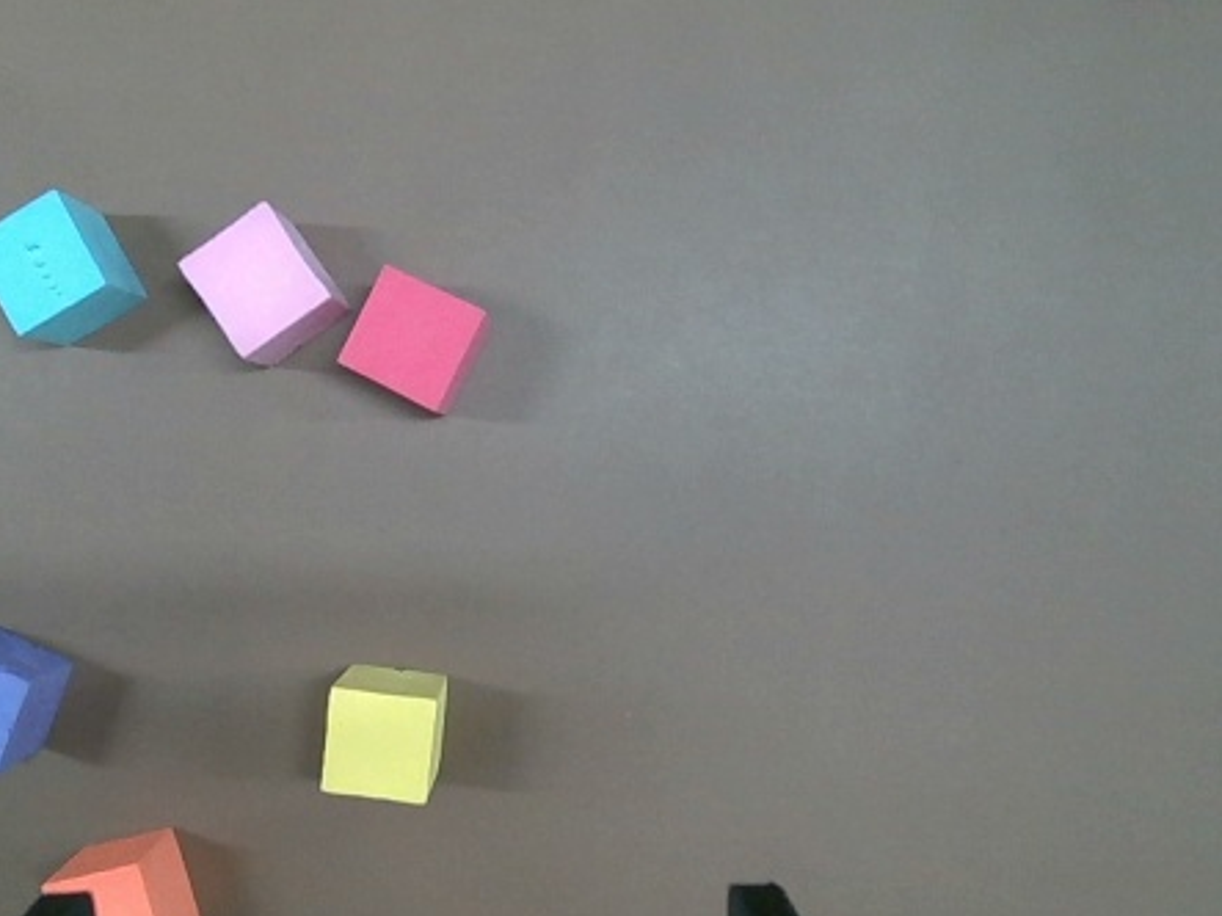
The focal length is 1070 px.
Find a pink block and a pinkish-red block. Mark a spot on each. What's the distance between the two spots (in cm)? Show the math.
Pink block: pixel (268, 293), depth ≈ 57.1 cm
Pinkish-red block: pixel (415, 340), depth ≈ 56.8 cm
Difference in the image plane ≈ 8.3 cm
Depth difference = 57.1 - 56.8 = 0.3 cm
Total distance = √(difference in the image plane² + depth difference²) = √(8.3² + 0.3²) = 8.3 cm
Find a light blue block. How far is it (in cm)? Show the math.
Position in the image: (59, 274)
Edge pixels: (20, 208), (92, 329)
Apparent size = √((92 - 20)² + (329 - 208)²) = 141 px
Real size ≈ 7.4 cm
Depth = focal length × real size / apparent size = 1070 × 7.4 / 141 = 56.2 cm
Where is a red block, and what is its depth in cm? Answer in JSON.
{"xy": [144, 906], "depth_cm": 59.8}
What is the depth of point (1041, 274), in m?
0.59
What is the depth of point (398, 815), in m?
0.65
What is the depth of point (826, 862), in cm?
62.8
